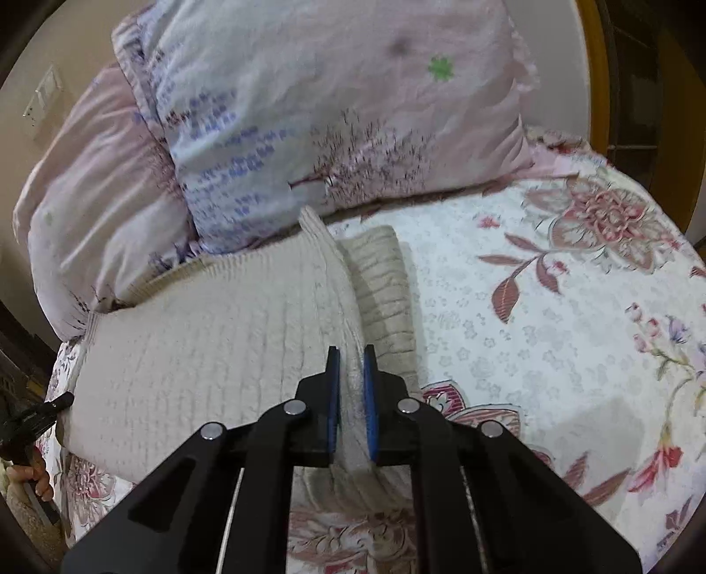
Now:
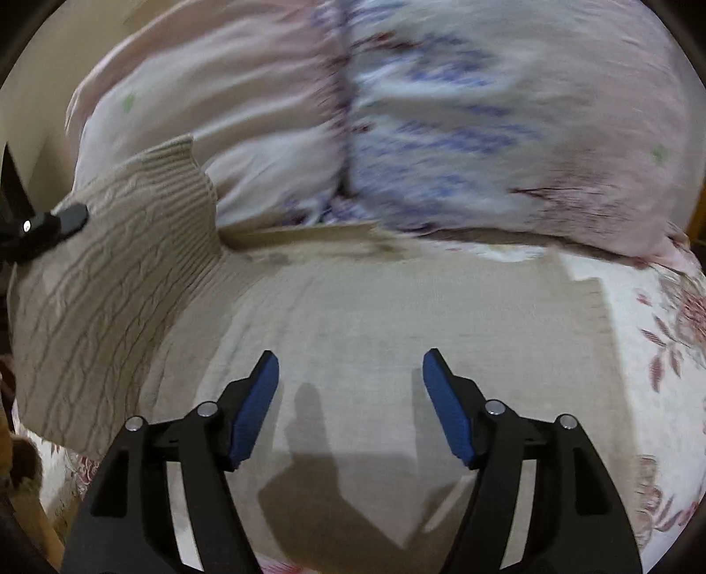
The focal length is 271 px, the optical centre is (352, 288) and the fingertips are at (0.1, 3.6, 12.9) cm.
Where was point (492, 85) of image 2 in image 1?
[238, 115]
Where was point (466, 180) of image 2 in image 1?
[251, 196]
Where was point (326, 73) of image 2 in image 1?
[154, 155]
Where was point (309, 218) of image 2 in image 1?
[173, 264]
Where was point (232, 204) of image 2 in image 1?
[124, 273]
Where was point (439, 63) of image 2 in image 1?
[204, 118]
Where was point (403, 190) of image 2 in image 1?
[219, 222]
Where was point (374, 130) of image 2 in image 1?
[188, 187]
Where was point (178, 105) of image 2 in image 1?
[76, 215]
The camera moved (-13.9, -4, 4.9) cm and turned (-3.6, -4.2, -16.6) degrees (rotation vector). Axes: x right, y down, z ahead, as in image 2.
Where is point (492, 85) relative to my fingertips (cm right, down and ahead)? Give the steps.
Match in image 1: (238, 115)
Lens distortion: too large to triangulate
Depth by eye ~ 13.5 cm
Right of the camera ~ 10.1 cm
Down from the camera ~ -14.6 cm
From the fingertips = (right, down, depth) - fingertips = (10.1, -14.6, 13.5) - (0.1, 3.6, 12.9) = (10.0, -18.2, 0.6) cm
Between the fingers? no
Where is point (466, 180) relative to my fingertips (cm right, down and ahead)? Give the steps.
Match in image 1: (251, 196)
Lens distortion: too large to triangulate
Depth by eye ~ 19.4 cm
Right of the camera ~ 9.3 cm
Down from the camera ~ -8.8 cm
From the fingertips = (right, down, depth) - fingertips = (9.3, -8.8, 19.4) - (0.1, 3.6, 12.9) = (9.2, -12.4, 6.5) cm
Between the fingers? no
